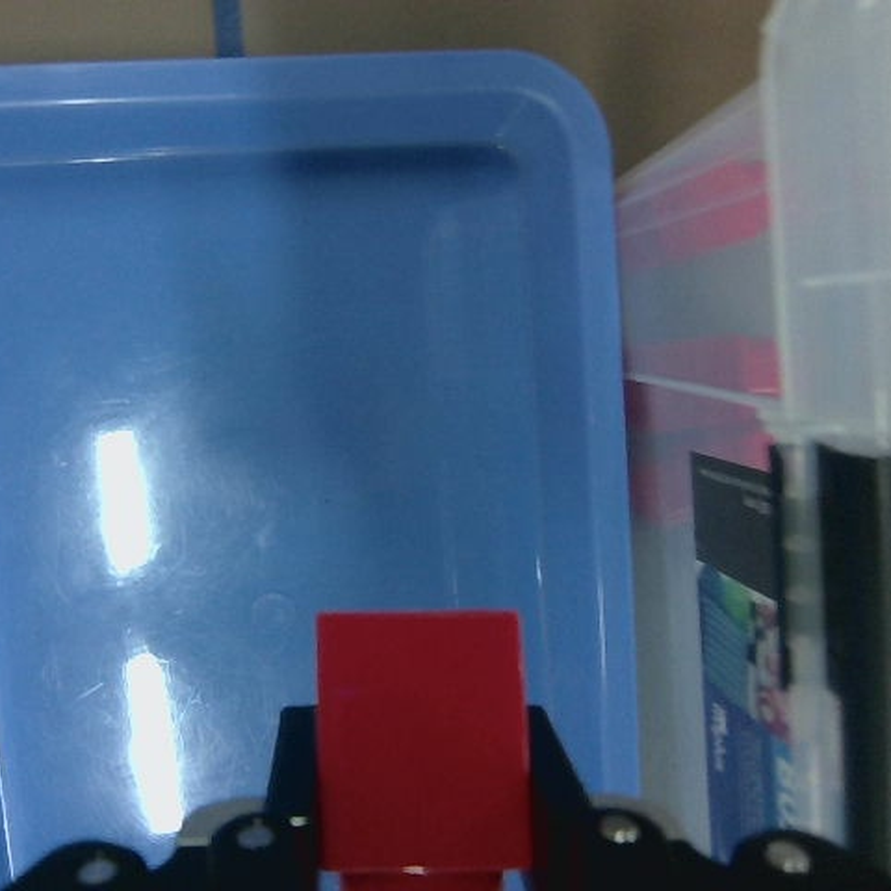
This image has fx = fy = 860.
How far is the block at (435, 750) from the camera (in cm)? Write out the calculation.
True size ≈ 3.4 cm
Opposite edges: (316, 750), (529, 750)
Size in the image = 529 - 316 = 213 px
Depth = focal length * true size / size in the image = 860 * 3.4 / 213 = 13.7 cm
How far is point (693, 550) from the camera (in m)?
0.27
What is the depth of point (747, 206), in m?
0.22
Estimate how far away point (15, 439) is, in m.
0.31
